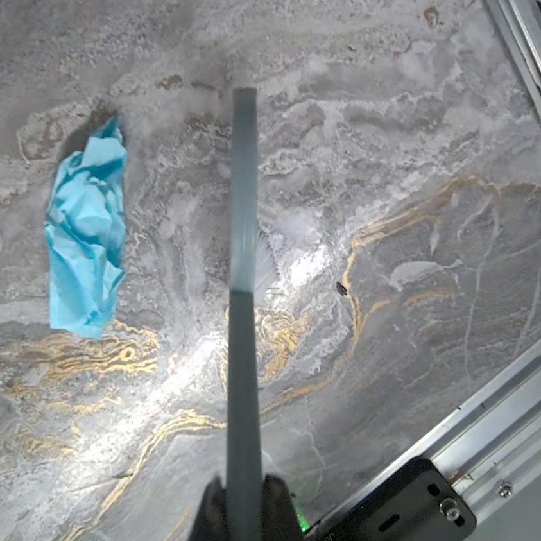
Fingers open to 0.02m. Is the larger light blue scrap too wide for them? -> yes
Which way must the larger light blue scrap move to be centred horizontally in the photo, right or left? -> right
